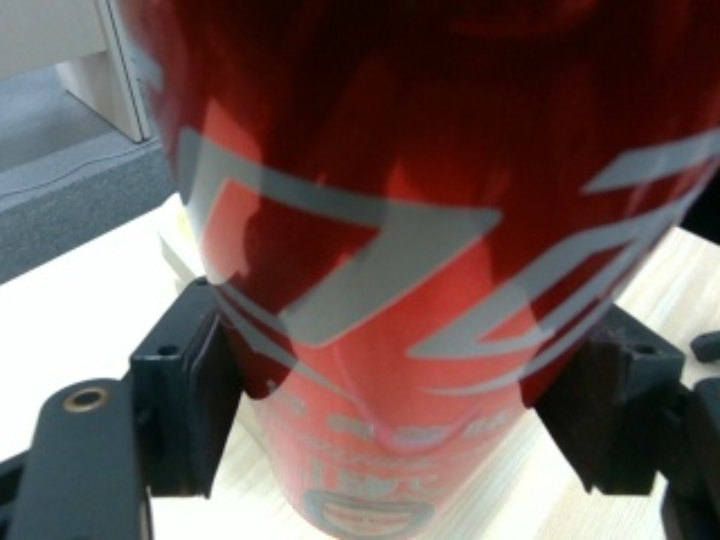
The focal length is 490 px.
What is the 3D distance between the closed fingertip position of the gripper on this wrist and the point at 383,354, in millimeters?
60

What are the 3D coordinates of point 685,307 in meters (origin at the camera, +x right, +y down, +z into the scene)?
(0.279, 0.032, 0.426)

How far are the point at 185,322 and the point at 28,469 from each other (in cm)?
3.1

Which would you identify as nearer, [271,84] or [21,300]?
[271,84]

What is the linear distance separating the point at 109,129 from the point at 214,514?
173.7 cm

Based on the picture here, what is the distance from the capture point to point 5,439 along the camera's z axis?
299 millimetres

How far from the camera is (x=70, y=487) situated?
0.049m

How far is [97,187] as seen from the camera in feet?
4.804

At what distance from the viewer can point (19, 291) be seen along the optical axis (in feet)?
1.249

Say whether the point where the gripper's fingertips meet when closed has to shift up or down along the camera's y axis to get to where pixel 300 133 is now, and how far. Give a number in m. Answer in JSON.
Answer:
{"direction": "up", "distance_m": 0.018}

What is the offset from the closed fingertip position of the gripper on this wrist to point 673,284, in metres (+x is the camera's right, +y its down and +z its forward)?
(0.275, 0.006, 0.330)

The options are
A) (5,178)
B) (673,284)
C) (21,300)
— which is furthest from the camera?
(5,178)

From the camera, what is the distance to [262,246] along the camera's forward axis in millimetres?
46

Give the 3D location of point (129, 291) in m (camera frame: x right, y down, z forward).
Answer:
(-0.187, 0.017, 0.389)

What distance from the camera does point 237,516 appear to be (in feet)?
0.922

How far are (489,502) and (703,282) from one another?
1.001 feet

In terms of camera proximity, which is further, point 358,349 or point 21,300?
point 21,300

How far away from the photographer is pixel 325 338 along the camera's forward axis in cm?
5.4

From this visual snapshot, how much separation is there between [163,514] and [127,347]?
12.7cm

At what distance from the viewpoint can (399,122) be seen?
34 mm

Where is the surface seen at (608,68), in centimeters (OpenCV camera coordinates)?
(1.6, -1.3, 3.1)

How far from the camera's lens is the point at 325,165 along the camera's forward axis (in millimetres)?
37

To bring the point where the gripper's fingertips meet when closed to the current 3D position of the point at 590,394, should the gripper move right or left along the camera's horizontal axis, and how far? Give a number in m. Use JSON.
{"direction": "right", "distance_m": 0.031}

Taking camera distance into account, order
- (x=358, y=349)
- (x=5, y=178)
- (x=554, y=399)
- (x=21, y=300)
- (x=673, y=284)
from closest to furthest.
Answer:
1. (x=358, y=349)
2. (x=554, y=399)
3. (x=21, y=300)
4. (x=673, y=284)
5. (x=5, y=178)

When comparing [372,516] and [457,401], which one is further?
[372,516]

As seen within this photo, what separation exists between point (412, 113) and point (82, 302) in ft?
1.355

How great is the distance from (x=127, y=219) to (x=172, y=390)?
1.467m
